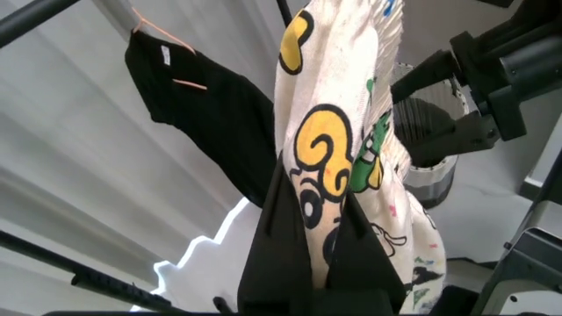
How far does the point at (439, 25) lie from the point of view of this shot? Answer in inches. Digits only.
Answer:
55.3
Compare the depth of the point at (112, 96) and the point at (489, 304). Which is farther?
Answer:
point at (112, 96)
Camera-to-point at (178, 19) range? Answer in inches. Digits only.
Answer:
34.7
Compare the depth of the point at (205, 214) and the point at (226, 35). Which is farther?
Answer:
point at (205, 214)
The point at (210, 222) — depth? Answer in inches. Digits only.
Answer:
52.9
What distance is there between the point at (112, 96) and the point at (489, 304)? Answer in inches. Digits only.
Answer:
39.7
